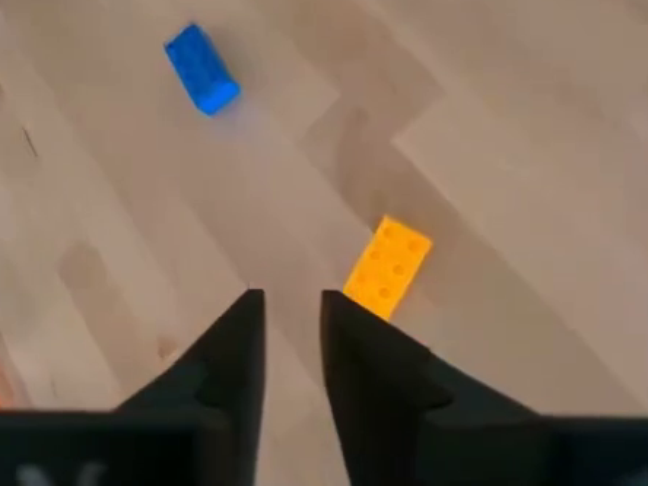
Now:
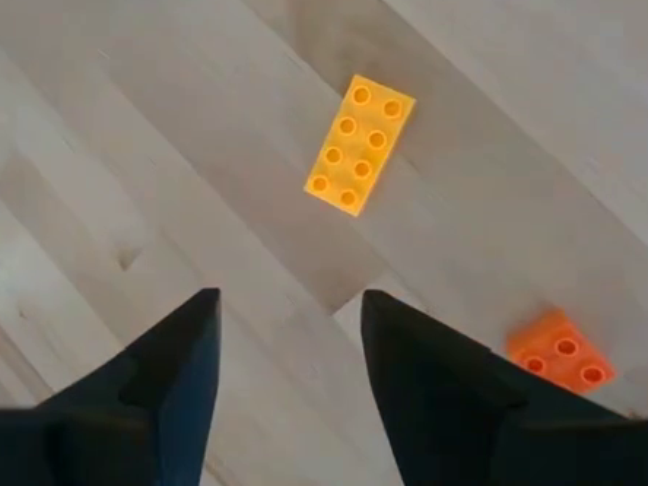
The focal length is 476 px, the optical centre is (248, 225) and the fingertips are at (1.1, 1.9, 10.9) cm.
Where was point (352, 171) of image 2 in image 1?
[376, 293]
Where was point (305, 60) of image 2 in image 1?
[346, 201]
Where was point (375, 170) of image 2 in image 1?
[396, 294]
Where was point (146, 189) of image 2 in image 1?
[194, 288]
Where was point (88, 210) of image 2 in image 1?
[139, 301]
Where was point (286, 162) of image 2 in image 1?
[320, 279]
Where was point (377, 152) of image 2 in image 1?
[398, 280]
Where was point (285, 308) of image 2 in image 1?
[303, 408]
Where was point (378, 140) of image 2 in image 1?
[400, 270]
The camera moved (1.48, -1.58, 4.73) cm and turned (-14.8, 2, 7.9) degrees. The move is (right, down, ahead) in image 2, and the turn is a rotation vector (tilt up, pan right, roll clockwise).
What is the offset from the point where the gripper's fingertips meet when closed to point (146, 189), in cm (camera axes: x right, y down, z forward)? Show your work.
Match in image 1: (194, 288)
Lens distortion: small
Without the rotation = (194, 288) rotated by (14.8, -2, -7.9) degrees = (178, 173)
Shift in x = 178 - 146 = 32 px
Pixels from centre = 178 - 248 = -70 px
Depth = (focal length * move right - pixels from centre * move ahead) / shift = (476 * 1.48 - (-70) * 4.73) / 32 = (704.48 - (-331.1)) / 32 = 1035.58 / 32 = 32.4 cm
Right of the camera = (x - centre x) * depth / focal length = (146 - 248) * 32.4 / 476 = -6.9 cm
Down from the camera = (y - centre y) * depth / focal length = (189 - 225) * 32.4 / 476 = -2.5 cm
From the fingertips = (right, down, depth) - fingertips = (-6.9, -2.5, 32.4) - (1.1, 1.9, 10.9) = (-8.0, -4.4, 21.5) cm
Between the fingers? no
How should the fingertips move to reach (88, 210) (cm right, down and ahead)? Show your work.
Match in image 1: (139, 301)
Lens distortion: small
Without the rotation = (139, 301) rotated by (14.8, -2, -7.9) degrees = (126, 193)
Shift in x = 126 - 88 = 38 px
Pixels from centre = 126 - 248 = -122 px
Depth = (focal length * move right - pixels from centre * move ahead) / shift = (476 * 1.48 - (-122) * 4.73) / 38 = (704.48 - (-577.06)) / 38 = 1281.54 / 38 = 33.7 cm
Right of the camera = (x - centre x) * depth / focal length = (88 - 248) * 33.7 / 476 = -11.3 cm
Down from the camera = (y - centre y) * depth / focal length = (210 - 225) * 33.7 / 476 = -1.1 cm
From the fingertips = (right, down, depth) - fingertips = (-11.3, -1.1, 33.7) - (1.1, 1.9, 10.9) = (-12.4, -3.0, 22.8) cm
Between the fingers? no
